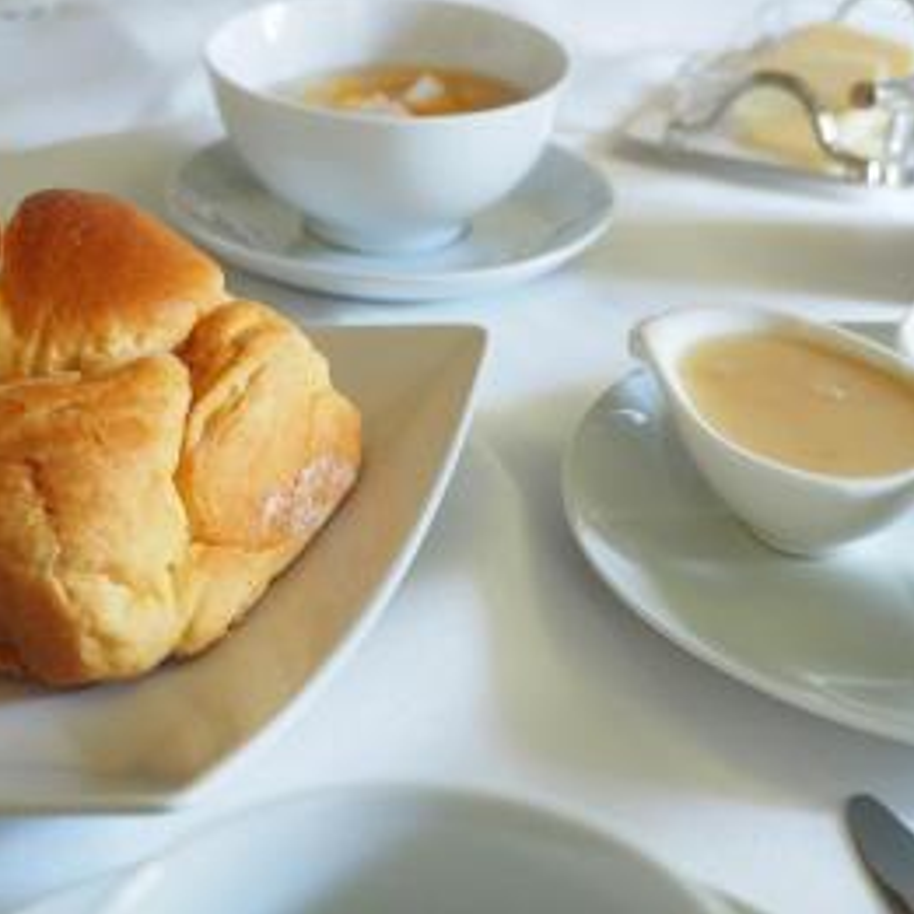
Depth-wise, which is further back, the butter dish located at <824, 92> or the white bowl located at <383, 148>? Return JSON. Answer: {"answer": "butter dish"}
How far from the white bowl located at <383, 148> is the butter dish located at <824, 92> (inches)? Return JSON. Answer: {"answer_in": 8.9}
